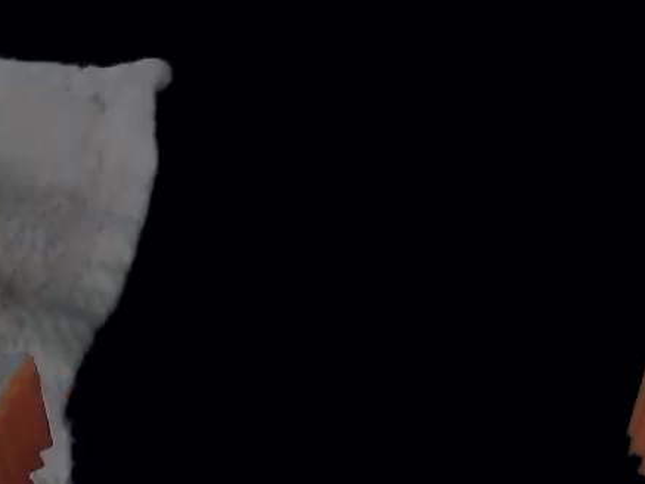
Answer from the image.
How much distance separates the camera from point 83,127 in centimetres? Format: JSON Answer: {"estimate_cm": 23.2}
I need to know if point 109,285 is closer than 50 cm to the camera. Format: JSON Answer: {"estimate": true}
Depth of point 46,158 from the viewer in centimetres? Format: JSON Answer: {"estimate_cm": 22.9}
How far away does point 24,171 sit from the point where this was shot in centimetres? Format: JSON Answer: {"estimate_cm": 22.8}
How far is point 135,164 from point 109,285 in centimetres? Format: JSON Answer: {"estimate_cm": 3.6}
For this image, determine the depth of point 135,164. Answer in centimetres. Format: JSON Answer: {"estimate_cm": 22.4}
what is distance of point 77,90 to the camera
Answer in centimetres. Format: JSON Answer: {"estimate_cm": 23.7}
